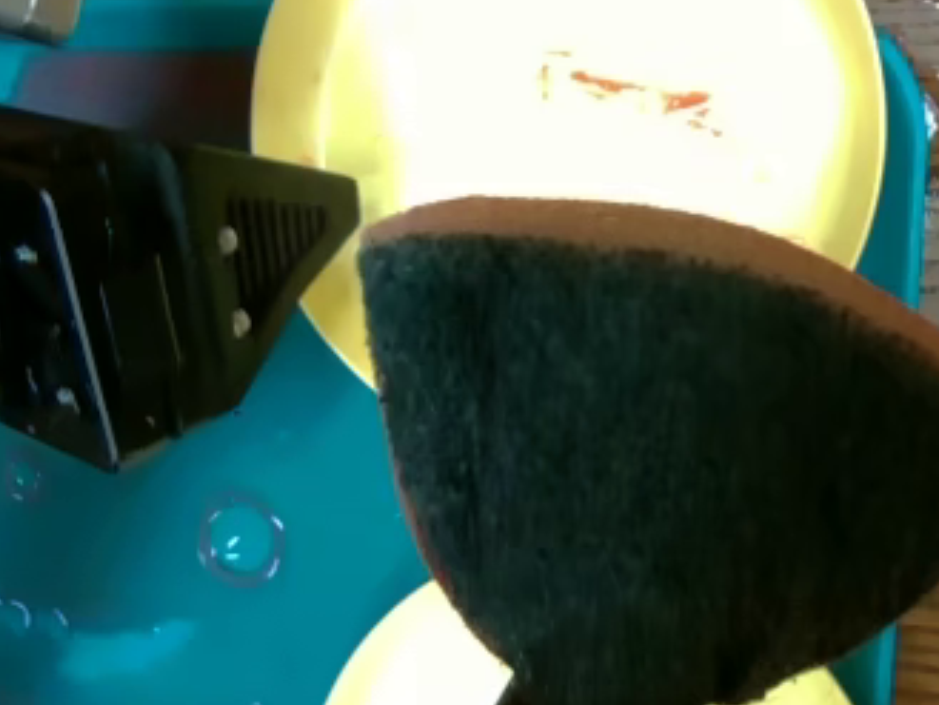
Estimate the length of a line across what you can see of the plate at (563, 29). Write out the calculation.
True size ~ 17.4 cm
Opposite edges: (272, 14), (880, 72)
Size in pixels = sqrt((880 - 272)**2 + (72 - 14)**2) = 611 px
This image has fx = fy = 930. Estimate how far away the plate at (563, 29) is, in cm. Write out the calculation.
Depth = focal length * true size / size in pixels = 930 * 17.4 / 611 = 26.5 cm
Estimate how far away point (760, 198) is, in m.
0.272
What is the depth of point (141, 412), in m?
0.199
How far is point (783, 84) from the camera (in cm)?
26.3
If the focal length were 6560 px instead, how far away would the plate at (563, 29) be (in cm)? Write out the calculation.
Depth = focal length * true size / size in pixels = 6560 * 17.4 / 611 = 186.8 cm
